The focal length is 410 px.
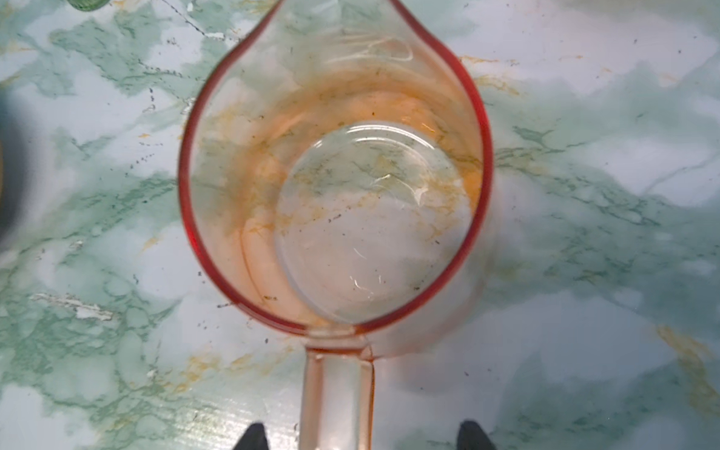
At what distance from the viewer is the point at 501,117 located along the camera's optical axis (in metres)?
0.177

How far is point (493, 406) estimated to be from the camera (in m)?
0.161

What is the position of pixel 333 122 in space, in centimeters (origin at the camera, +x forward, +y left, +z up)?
(18.3, 1.1, 4.4)

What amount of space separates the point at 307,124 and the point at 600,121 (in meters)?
0.125

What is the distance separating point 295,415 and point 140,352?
3.01 inches

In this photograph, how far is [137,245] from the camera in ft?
0.633

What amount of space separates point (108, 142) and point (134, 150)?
1.6 centimetres

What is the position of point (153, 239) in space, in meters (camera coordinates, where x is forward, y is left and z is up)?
(0.192, 0.097, -0.006)

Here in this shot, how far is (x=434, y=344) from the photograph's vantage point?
16.8cm

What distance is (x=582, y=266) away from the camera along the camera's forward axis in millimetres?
164

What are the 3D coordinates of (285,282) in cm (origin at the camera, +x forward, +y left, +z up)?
(17.9, 3.2, -2.3)

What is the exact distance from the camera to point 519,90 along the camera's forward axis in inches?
7.01

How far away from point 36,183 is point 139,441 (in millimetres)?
131

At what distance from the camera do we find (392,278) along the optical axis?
17.4 centimetres

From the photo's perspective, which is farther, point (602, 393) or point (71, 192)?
point (71, 192)

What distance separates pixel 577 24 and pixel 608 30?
0.013m

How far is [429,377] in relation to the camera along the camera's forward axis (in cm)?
16.6

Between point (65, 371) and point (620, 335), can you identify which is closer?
point (620, 335)

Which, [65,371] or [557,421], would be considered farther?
[65,371]

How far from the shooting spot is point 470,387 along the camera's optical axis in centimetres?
16.4

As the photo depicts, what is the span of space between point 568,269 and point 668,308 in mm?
38
